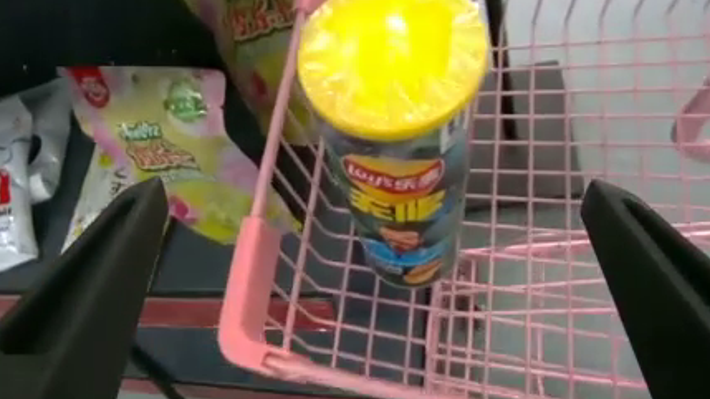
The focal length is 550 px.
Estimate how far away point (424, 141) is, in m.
0.197
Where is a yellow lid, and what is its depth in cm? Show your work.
Location: (393, 42)
Endpoints: (298, 57), (487, 57)
Size in the image = 487 - 298 = 189 px
True size: about 6.7 cm
Distance from the camera = focal length * true size / size in the image = 550 * 6.7 / 189 = 19.5 cm
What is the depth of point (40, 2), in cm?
59.0
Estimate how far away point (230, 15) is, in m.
0.482
